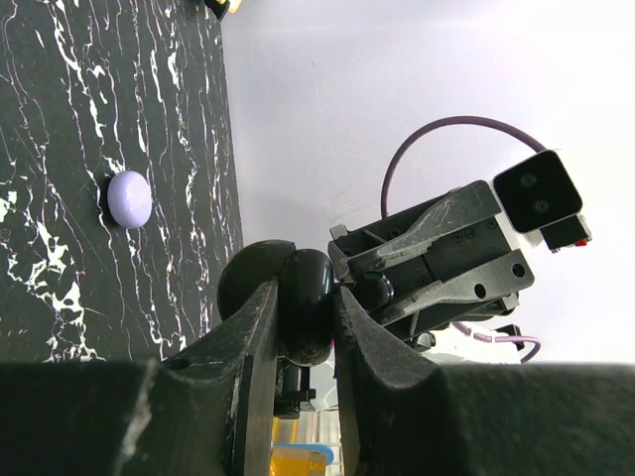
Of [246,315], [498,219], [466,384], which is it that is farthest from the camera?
[498,219]

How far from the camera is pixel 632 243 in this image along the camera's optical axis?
2.432 feet

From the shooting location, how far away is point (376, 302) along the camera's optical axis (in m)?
0.15

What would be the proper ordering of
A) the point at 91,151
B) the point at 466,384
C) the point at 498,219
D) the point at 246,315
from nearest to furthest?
the point at 466,384 → the point at 246,315 → the point at 498,219 → the point at 91,151

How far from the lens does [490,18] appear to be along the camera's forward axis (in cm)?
65.8

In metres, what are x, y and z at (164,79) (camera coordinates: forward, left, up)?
(0.432, 0.164, 0.180)

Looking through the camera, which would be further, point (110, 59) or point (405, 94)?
point (405, 94)

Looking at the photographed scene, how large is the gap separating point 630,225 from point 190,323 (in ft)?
2.65

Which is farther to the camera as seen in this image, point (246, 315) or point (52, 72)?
point (52, 72)

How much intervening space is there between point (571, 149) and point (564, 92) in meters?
0.10

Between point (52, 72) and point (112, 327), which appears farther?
point (112, 327)

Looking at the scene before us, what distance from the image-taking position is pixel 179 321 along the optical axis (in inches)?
17.97

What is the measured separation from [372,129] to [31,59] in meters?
0.58

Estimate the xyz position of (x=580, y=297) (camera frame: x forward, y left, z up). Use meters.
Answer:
(0.785, -0.552, -0.117)

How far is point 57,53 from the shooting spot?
26.4 cm

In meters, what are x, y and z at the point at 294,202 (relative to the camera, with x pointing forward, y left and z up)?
(0.779, 0.033, 0.075)

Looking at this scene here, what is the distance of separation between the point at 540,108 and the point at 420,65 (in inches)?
8.94

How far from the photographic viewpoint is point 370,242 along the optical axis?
0.22m

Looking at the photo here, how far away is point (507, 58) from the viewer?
669 mm

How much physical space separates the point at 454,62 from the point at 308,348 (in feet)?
2.29

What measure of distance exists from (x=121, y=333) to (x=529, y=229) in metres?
0.33

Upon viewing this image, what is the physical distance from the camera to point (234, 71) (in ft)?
2.33

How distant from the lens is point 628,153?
69.4cm
